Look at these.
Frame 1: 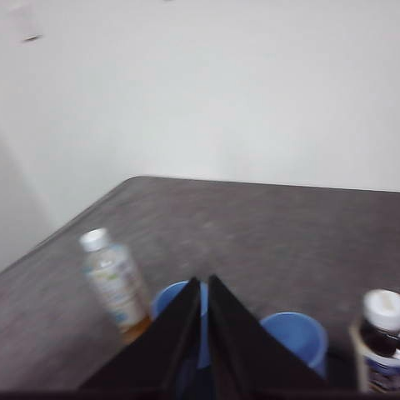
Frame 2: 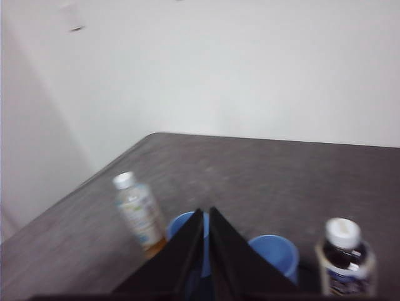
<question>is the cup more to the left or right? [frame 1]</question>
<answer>Right.</answer>
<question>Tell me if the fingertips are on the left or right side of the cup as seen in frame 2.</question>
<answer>Left.</answer>
